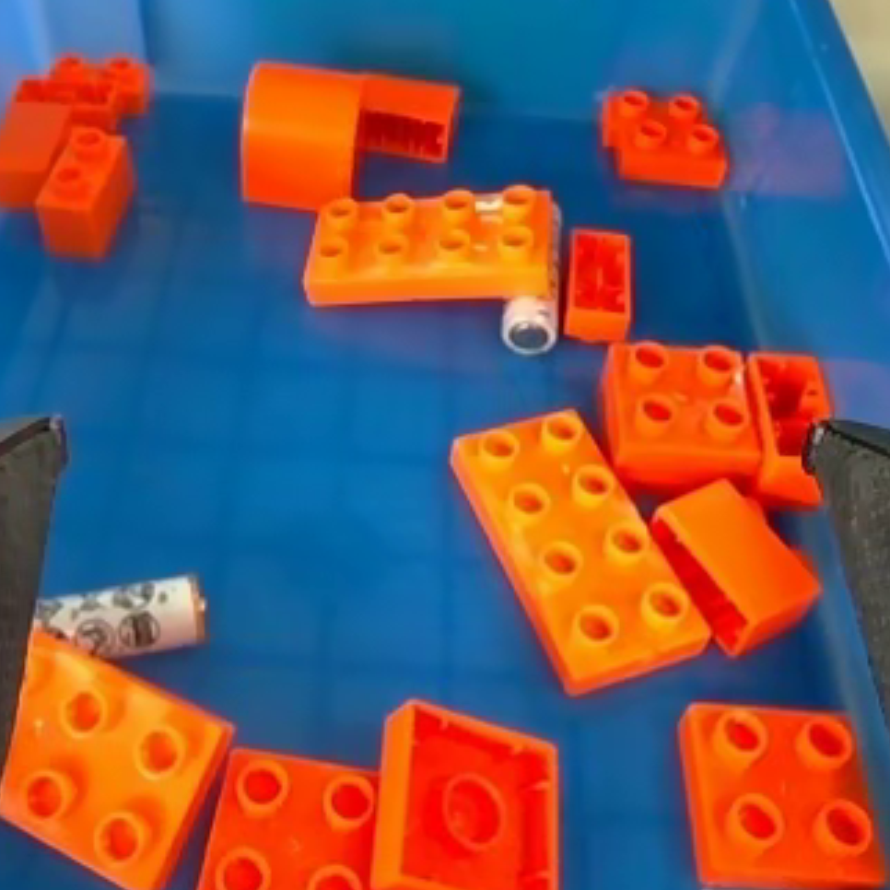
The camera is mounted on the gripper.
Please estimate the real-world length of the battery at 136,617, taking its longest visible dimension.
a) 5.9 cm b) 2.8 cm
b

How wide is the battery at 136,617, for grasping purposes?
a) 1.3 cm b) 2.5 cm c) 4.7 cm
a

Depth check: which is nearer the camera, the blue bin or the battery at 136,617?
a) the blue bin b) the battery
b

